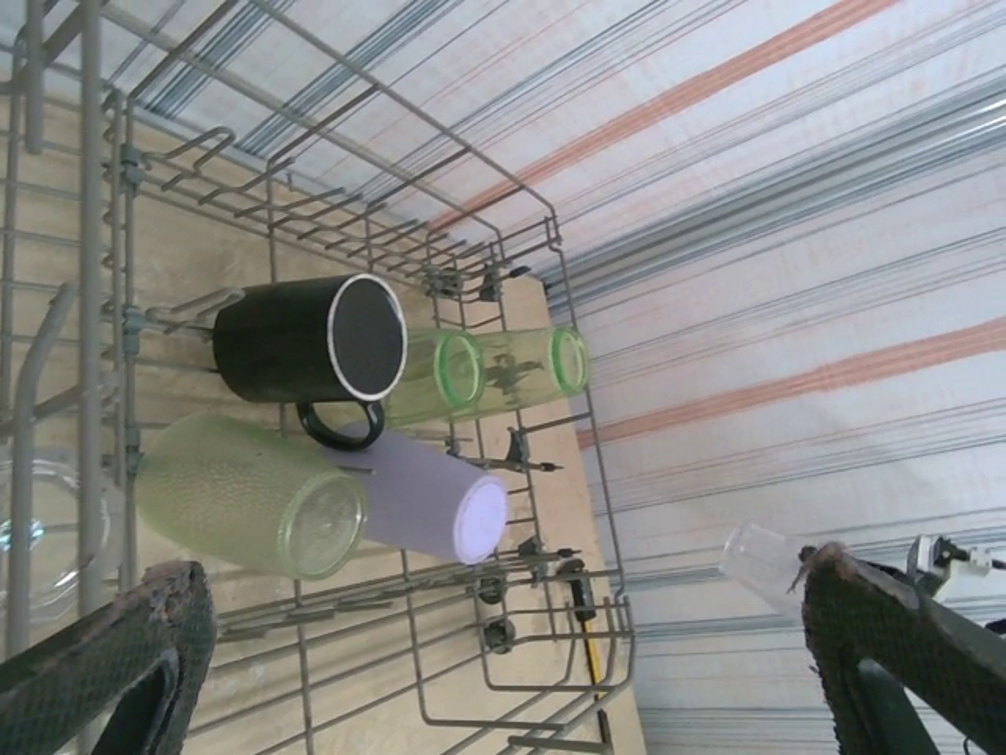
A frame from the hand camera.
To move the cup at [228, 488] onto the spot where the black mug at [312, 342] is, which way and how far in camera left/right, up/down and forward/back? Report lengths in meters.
0.029 meters right / 0.077 meters up / 0.045 meters forward

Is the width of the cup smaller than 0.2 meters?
yes

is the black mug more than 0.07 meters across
yes

